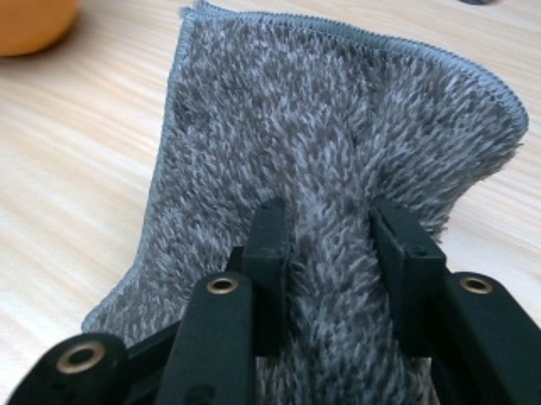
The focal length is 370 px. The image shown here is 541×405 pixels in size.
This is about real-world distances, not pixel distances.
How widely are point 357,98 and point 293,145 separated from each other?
1.21 inches

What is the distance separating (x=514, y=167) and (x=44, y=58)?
0.349 metres

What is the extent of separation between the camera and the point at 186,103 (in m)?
0.154

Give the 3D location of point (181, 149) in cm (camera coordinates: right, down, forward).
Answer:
(-3.5, -2.1, 14.9)

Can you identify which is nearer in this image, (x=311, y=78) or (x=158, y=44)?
(x=311, y=78)

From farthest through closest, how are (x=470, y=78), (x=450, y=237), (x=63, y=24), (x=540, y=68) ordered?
(x=63, y=24)
(x=540, y=68)
(x=450, y=237)
(x=470, y=78)

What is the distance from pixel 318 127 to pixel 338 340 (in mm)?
69

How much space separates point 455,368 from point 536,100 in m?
0.261

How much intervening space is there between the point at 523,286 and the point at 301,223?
0.148 m

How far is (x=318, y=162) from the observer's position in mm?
113

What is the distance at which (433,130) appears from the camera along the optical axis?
0.371 ft

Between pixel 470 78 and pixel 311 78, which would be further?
pixel 311 78

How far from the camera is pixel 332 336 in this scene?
0.083 metres

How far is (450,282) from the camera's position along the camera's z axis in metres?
0.070

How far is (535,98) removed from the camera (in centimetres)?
24.7

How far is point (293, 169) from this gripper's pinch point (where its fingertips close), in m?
0.020

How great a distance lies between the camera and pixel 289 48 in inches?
5.65

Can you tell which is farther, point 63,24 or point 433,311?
point 63,24

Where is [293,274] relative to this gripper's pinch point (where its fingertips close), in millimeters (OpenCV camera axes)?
(-11, 11, -20)

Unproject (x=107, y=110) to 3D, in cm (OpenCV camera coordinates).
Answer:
(-11.2, -6.4, 26.2)

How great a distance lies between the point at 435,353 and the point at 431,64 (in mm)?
91

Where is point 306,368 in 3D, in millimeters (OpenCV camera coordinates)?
(8, 37, 81)

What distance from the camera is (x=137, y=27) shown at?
0.313 metres

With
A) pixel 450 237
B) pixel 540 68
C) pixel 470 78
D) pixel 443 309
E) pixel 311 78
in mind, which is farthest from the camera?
pixel 540 68

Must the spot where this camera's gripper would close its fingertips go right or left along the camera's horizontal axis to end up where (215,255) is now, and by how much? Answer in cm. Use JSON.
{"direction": "left", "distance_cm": 3.4}

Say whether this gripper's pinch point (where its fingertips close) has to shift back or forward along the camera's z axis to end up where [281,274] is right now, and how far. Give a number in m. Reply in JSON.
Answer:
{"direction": "back", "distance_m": 0.035}

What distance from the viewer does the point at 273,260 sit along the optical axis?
0.075 metres
